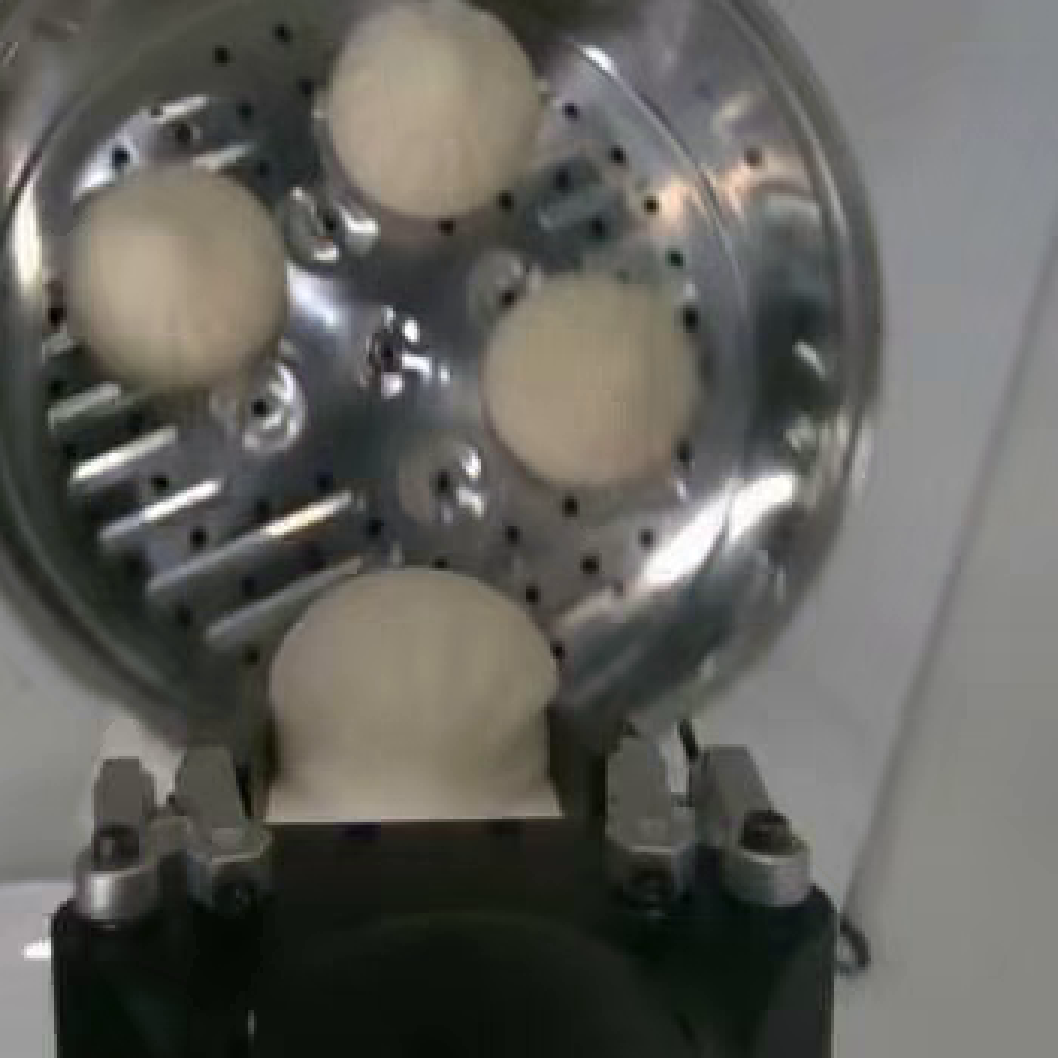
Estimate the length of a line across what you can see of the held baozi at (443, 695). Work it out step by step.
Physical size: about 6.6 cm
Opposite edges: (270, 695), (551, 695)
Size in pixels = 551 - 270 = 281 px
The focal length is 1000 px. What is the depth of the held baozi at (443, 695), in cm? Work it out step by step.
Depth = focal length * physical size / size in pixels = 1000 * 6.6 / 281 = 23.5 cm
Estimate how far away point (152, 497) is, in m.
0.352
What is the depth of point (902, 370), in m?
0.552
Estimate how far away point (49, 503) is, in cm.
34.3
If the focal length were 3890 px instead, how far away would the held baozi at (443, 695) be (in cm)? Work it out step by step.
Depth = focal length * physical size / size in pixels = 3890 * 6.6 / 281 = 91.4 cm
